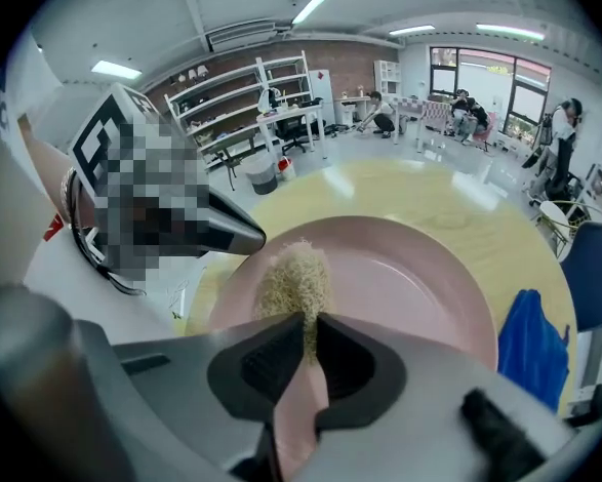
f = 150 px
Query: Of the two, the plate at pixel column 419, row 282 and the surface at column 376, row 135, which is closest to the camera?
Result: the plate at pixel column 419, row 282
Query: How far away from the viewer does the surface at column 449, row 230 sit? Use cm.
Result: 16.0 cm
Query: How far does the surface at column 190, row 117 lie from the point of view of this shot? Use cm.
Result: 267.2 cm
Query: Tell me how far into the scene the surface at column 375, row 202 sits, measured from the camera. Use cm.
Result: 22.8 cm
Query: Which sits further from the lens, the surface at column 356, row 287 or the surface at column 263, row 267?
Result: the surface at column 263, row 267
